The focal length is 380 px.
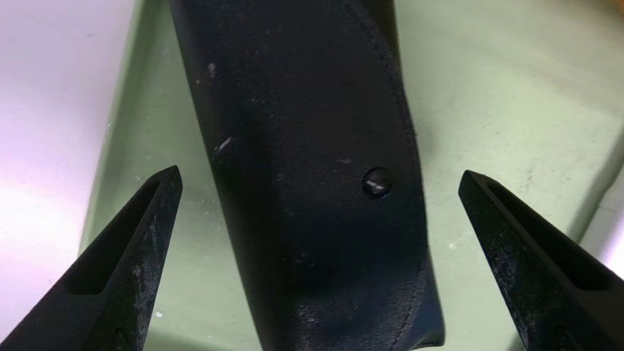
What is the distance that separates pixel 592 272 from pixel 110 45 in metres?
0.16

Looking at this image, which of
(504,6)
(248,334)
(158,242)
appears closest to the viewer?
(158,242)

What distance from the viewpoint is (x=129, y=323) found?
0.257 ft

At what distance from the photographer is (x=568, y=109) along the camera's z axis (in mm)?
150

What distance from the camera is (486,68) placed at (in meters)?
0.14

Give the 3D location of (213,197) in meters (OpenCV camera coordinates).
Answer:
(-0.040, 0.009, 0.149)

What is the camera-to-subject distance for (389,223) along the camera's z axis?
4.76 inches

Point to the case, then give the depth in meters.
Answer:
[315,181], 0.112 meters

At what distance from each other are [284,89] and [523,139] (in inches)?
3.99

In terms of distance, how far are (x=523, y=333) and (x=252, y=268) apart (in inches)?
3.05

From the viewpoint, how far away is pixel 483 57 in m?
0.14

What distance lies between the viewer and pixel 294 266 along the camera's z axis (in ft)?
0.38

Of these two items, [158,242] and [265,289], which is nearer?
[158,242]

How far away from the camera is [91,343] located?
0.203ft

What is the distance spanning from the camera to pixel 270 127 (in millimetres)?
106

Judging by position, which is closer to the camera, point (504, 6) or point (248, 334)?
point (504, 6)

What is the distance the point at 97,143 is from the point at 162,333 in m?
0.09

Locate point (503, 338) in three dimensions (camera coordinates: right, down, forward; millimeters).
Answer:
(85, 73, 168)
